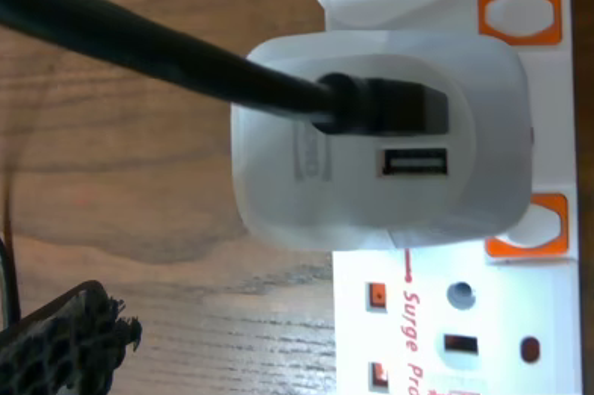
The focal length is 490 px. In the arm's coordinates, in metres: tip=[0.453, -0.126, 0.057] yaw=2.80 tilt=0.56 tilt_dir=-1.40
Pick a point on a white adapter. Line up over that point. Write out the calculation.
White adapter: pixel (340, 192)
Going straight down, the gripper lands at: (387, 265)
Gap right in the picture: about -0.004 m
Gap up in the picture: about 0.022 m
Picture right, in the arm's axes = (cos(yaw), sin(yaw)) = (cos(2.80), sin(2.80)) = (-0.942, 0.335)
Picture up, in the arm's axes = (-sin(yaw), cos(yaw)) = (-0.335, -0.942)
Move = gap right * picture right + gap up * picture up = -0.004 * (-0.942, 0.335) + 0.022 * (-0.335, -0.942) = (-0.004, -0.022) m
Target = tip + move = (0.453, -0.126) + (-0.004, -0.022) = (0.449, -0.148) m
Length of the move = sqrt((-0.004)^2 + (-0.022)^2) = 0.022 m
Lined up to begin with (within 0.02 m)? 0.022 >= 0.02, so no
